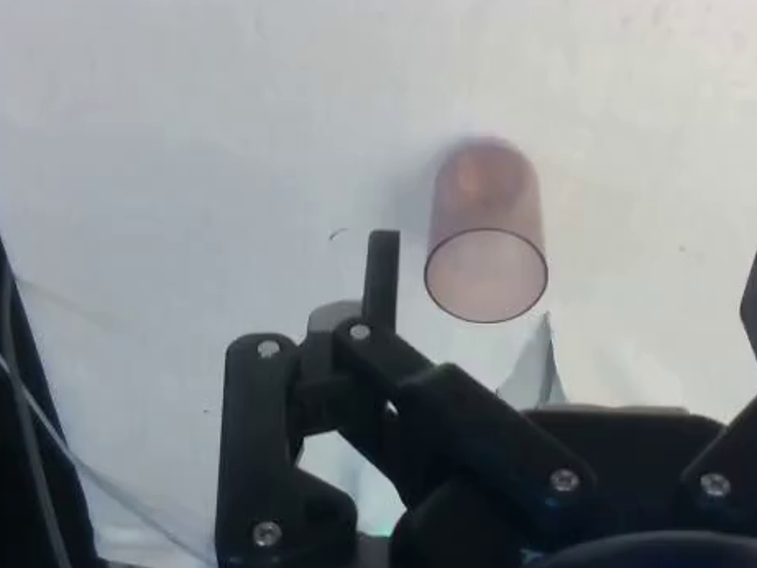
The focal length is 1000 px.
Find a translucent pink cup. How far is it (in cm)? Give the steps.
Pixel: (485, 237)
Endpoints: (429, 230), (542, 230)
Span in the image = 542 - 429 = 113 px
Physical span ≈ 6.2 cm
Depth = focal length · physical span / span in the image = 1000 · 6.2 / 113 = 54.9 cm
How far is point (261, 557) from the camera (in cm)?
13.9
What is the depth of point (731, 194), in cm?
61.1
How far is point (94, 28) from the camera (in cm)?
55.4
